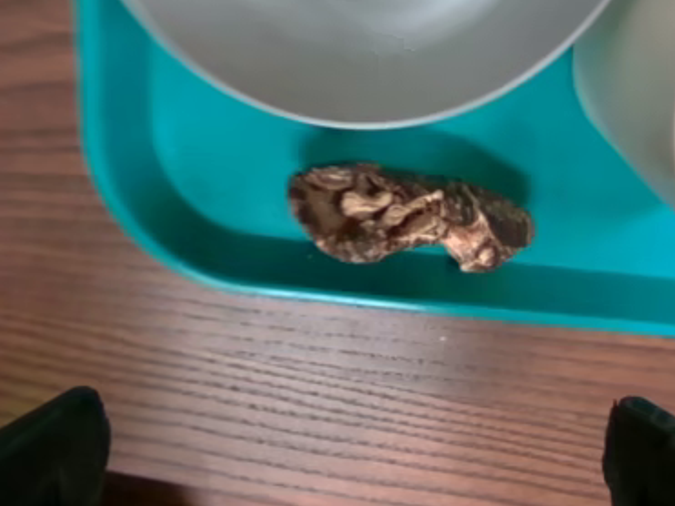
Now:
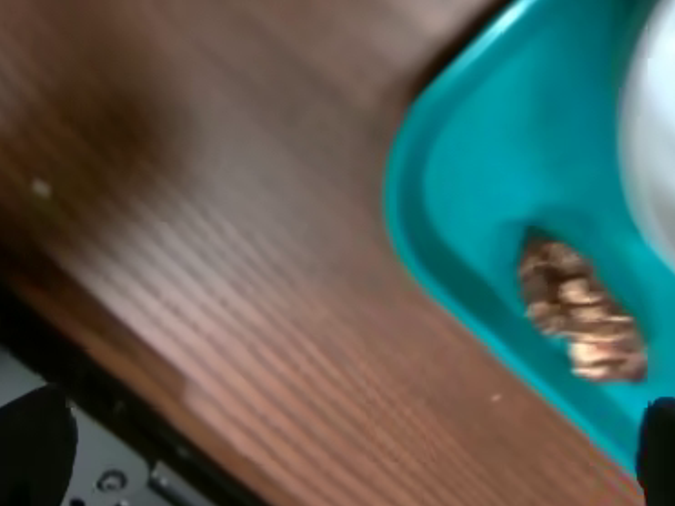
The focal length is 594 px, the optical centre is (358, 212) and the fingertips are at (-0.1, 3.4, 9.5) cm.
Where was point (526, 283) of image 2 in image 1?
[305, 228]
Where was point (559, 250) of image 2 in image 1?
[315, 175]
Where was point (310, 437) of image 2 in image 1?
[315, 474]
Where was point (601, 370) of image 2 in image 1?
[486, 254]
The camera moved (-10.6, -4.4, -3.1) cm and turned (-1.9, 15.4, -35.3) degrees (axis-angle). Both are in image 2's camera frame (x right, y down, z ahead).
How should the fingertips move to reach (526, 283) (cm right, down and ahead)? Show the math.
Same point in image 1: (305, 228)
Lens distortion: small
With the camera's turn undone = (305, 228) rotated by (1.9, -15.4, 35.3) degrees = (153, 124)
Disparity in x = 153 − 526 = -373 px
Pixels from centre = 153 − 358 = -205 px
Depth = (focal length × move right − pixels from centre × move ahead) ÷ disparity = (594 × (-10.6) − (-205) × (-3.1)) ÷ (-373) = (-6296.4 − 635.5) ÷ (-373) = -6931.9 ÷ (-373) = 18.6 cm
Right of the camera = (x − centre x) × depth ÷ focal length = (526 − 358) × 18.6 ÷ 594 = 5.3 cm
Down from the camera = (y − centre y) × depth ÷ focal length = (283 − 212) × 18.6 ÷ 594 = 2.2 cm
Offset = (right, down, depth) − fingertips = (5.3, 2.2, 18.6) − (-0.1, 3.4, 9.5) = (5.4, -1.2, 9.1) cm
Would closing now pinch that exact spot? no
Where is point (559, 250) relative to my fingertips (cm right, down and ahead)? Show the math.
Same point in image 1: (315, 175)
Lens distortion: small
With the camera's turn undone = (315, 175) rotated by (1.9, -15.4, 35.3) degrees = (195, 85)
Disparity in x = 195 − 559 = -364 px
Pixels from centre = 195 − 358 = -163 px
Depth = (focal length × move right − pixels from centre × move ahead) ÷ disparity = (594 × (-10.6) − (-163) × (-3.1)) ÷ (-364) = (-6296.4 − 505.3) ÷ (-364) = -6801.7 ÷ (-364) = 18.7 cm
Right of the camera = (x − centre x) × depth ÷ focal length = (559 − 358) × 18.7 ÷ 594 = 6.3 cm
Down from the camera = (y − centre y) × depth ÷ focal length = (250 − 212) × 18.7 ÷ 594 = 1.2 cm
Offset = (right, down, depth) − fingertips = (6.3, 1.2, 18.7) − (-0.1, 3.4, 9.5) = (6.4, -2.2, 9.2) cm
Would closing now pinch that exact spot? no
